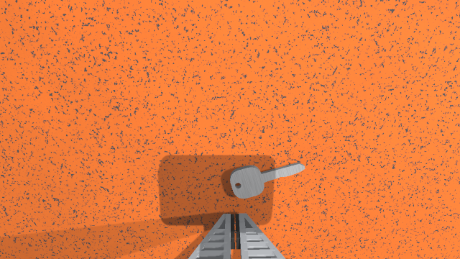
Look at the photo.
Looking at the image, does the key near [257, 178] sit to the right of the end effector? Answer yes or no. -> yes
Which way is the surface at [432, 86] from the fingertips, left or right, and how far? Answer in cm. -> 11.8 cm right
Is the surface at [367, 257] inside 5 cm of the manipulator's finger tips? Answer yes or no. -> no
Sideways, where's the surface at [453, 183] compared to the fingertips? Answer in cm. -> 14.6 cm right
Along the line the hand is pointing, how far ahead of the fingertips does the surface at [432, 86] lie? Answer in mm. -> 6 mm
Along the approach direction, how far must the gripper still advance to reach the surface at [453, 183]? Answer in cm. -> 0.7 cm
